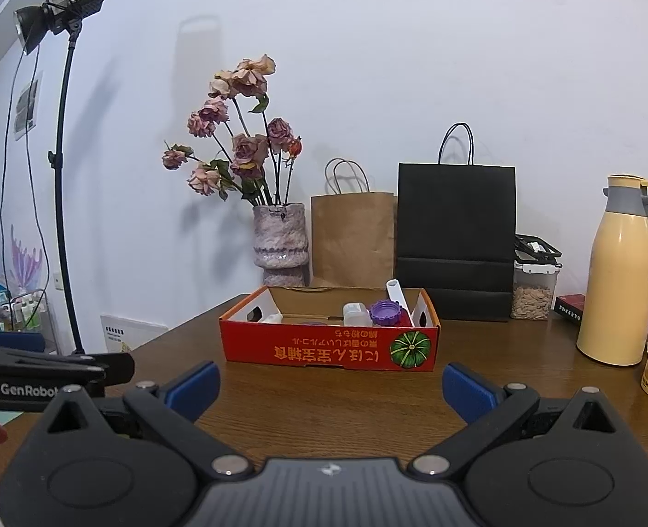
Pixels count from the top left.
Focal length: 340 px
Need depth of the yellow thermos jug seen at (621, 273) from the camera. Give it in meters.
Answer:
0.383
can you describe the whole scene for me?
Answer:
a brown wooden table stands against a plain white wall, with a vase of dusty pink flowers, a brown paper bag, a black paper bag, a clear container and a pale yellow jug on it. in front of them is an open red cardboard box with a few small items inside. dark gripper parts with blue pads fill the bottom of the view, and a black light stand is on the left.
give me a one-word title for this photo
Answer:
tabletop
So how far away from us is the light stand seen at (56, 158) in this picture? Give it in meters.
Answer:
0.701
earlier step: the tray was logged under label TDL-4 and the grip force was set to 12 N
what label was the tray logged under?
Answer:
TDL-4
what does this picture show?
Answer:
a robot gripper facing a brown wooden table that holds an open red box, a vase of flowers, two paper bags and a few containers.
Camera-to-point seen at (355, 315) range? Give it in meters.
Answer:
0.528
